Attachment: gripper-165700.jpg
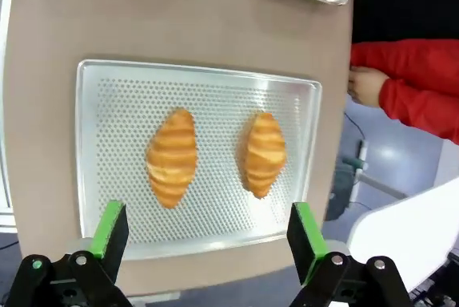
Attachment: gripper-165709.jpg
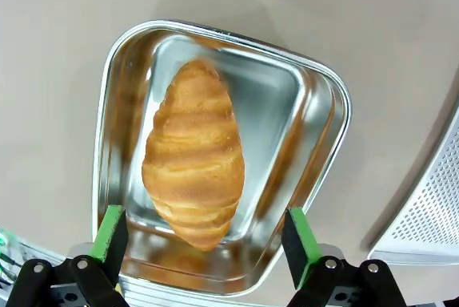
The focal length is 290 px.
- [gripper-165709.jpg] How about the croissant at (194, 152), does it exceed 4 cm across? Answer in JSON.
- {"answer": true}
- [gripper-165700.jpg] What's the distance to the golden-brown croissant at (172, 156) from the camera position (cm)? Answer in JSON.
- {"answer_cm": 38.9}
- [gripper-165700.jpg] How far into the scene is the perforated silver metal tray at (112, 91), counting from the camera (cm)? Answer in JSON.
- {"answer_cm": 38.5}
